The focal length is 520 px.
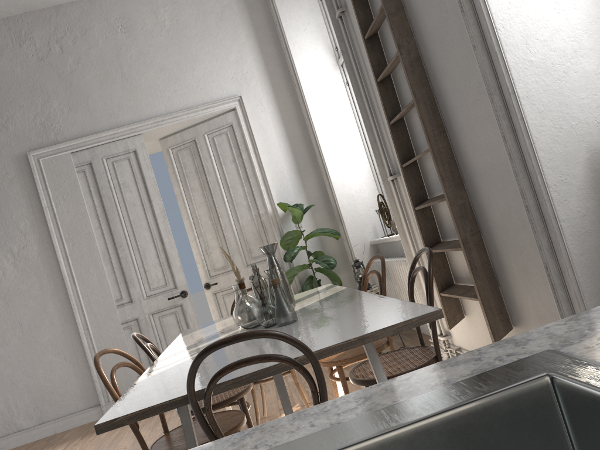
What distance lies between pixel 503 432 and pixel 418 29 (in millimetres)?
2464

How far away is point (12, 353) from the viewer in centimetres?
543

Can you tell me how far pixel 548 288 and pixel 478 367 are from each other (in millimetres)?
1846

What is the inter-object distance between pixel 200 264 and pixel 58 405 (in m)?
2.08

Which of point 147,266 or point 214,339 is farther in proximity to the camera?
point 147,266

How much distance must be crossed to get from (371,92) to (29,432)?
4.84m

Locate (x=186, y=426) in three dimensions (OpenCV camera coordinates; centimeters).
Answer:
(-42, 73, 192)

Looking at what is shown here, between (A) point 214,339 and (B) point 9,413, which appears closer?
(A) point 214,339

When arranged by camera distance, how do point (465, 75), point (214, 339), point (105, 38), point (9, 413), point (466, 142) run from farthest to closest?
point (105, 38), point (9, 413), point (214, 339), point (466, 142), point (465, 75)

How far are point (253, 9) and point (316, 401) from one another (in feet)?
17.7

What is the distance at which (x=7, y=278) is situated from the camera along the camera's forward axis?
5.48m

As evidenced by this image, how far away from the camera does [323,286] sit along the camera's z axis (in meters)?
3.75

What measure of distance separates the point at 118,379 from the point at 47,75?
339cm

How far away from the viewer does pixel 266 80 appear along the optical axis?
5.91 metres

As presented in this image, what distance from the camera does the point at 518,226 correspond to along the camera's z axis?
2168 mm

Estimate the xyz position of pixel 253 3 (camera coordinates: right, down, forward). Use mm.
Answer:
(-534, -2596, 5960)

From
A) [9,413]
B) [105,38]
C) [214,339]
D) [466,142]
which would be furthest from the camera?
[105,38]

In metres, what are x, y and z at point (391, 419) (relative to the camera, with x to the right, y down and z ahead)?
(0.07, 0.14, 0.38)

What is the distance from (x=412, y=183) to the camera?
3.00 m

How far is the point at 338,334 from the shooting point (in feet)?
5.71

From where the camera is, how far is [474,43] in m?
2.01

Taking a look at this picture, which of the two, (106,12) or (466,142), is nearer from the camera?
(466,142)

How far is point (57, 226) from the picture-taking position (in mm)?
5560
